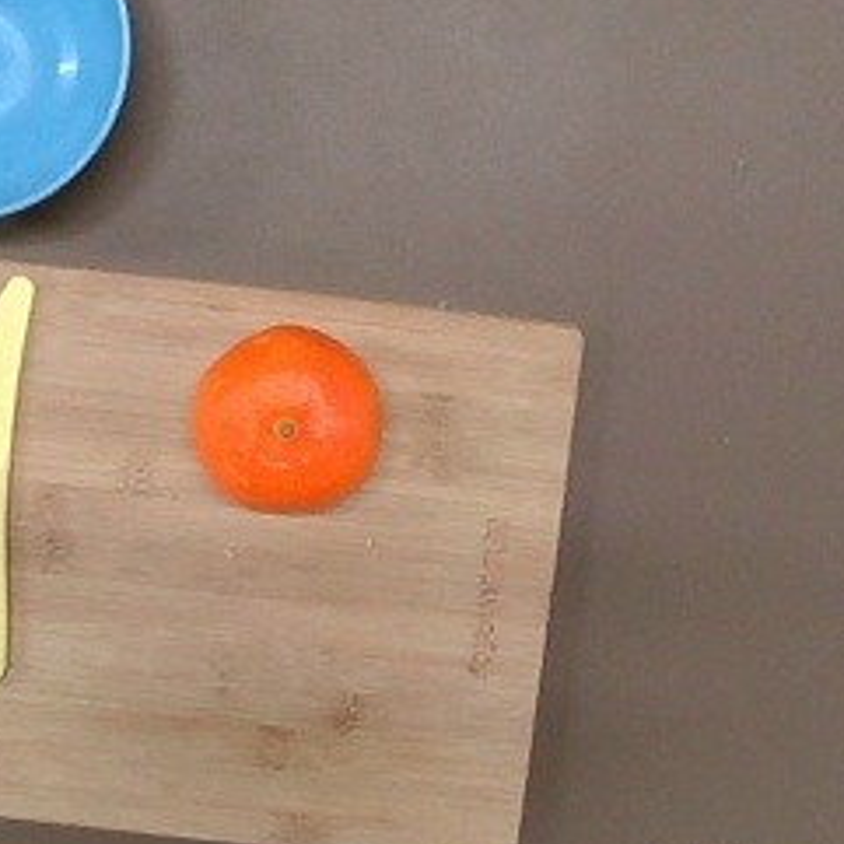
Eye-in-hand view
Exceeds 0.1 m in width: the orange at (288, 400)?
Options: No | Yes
No

